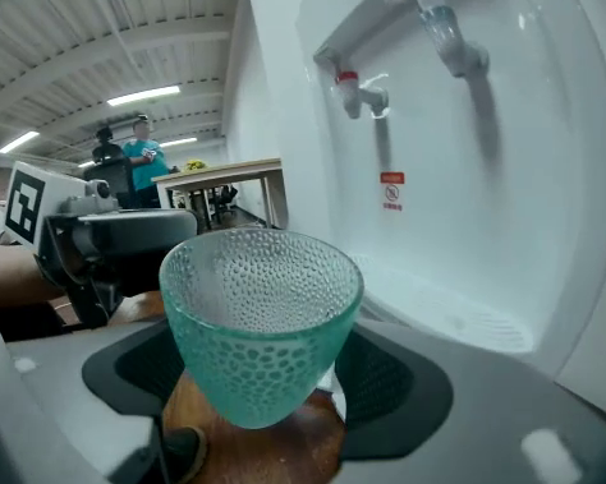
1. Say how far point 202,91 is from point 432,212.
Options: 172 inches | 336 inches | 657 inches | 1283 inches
172 inches
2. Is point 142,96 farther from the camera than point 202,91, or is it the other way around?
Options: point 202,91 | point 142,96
point 202,91
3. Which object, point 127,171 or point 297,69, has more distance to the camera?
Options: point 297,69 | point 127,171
point 127,171
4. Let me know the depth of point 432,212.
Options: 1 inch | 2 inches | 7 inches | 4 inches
7 inches
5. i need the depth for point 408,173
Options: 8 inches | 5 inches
8 inches
